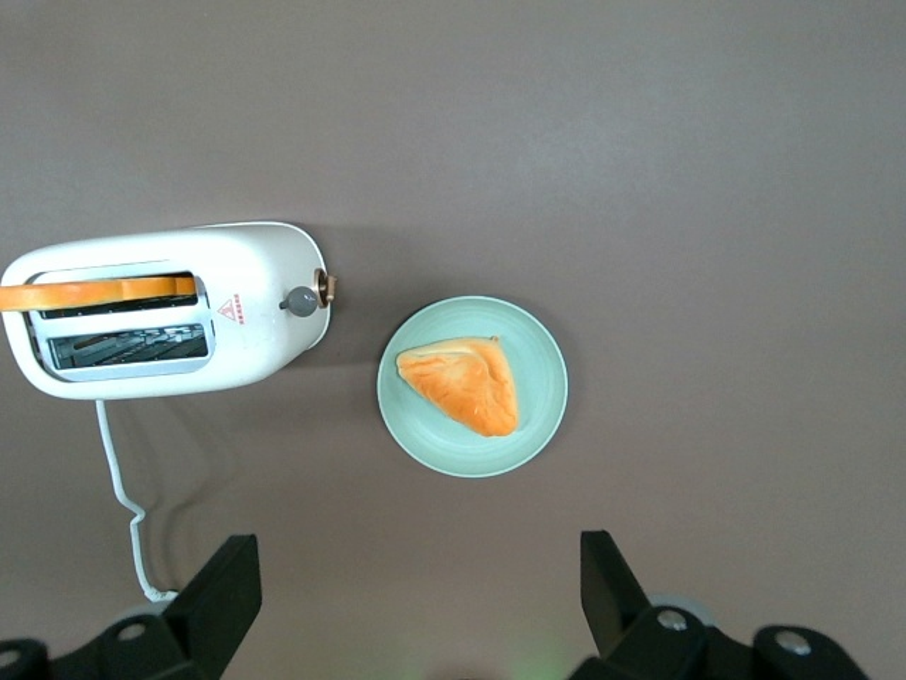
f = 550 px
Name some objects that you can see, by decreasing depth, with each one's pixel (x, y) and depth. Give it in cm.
1. light green plate: [432, 439], 60.1 cm
2. golden bread pastry: [470, 380], 54.3 cm
3. white toaster: [264, 293], 41.9 cm
4. golden bread pastry: [44, 296], 34.9 cm

